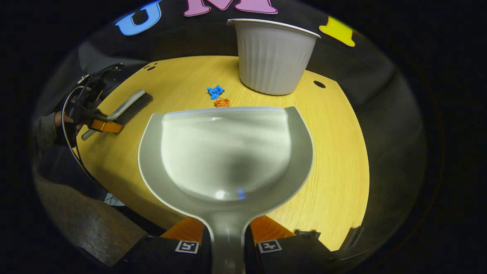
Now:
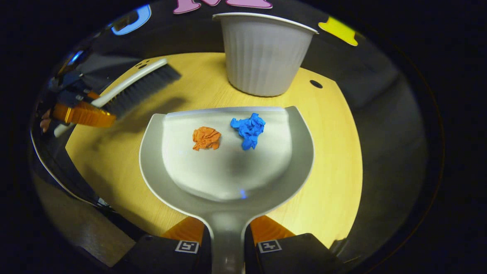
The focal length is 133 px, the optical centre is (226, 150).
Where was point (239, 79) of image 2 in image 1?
[251, 80]
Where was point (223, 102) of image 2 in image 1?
[238, 100]
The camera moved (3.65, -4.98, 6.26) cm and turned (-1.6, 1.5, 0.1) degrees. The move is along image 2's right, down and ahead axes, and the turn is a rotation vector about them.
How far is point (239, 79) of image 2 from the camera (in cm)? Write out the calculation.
Same point in image 1: (251, 80)
Lens distortion: too large to triangulate
Depth ≈ 23.5 cm
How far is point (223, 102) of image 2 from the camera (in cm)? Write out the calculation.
Same point in image 1: (238, 100)
Lens distortion: too large to triangulate
Depth ≈ 25.6 cm
